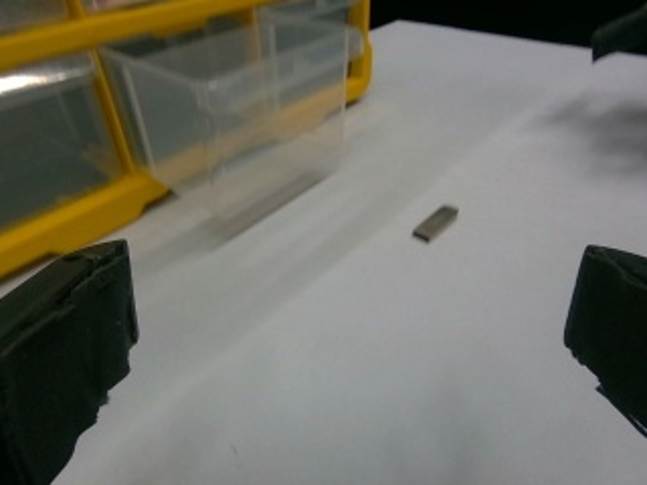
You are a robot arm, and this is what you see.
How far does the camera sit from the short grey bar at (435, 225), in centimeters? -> 27.7 cm
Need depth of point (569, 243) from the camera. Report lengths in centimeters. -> 26.6 cm
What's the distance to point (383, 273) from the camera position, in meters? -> 0.248 m
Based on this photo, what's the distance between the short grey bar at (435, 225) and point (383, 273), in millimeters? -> 55 mm
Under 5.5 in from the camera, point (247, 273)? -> no
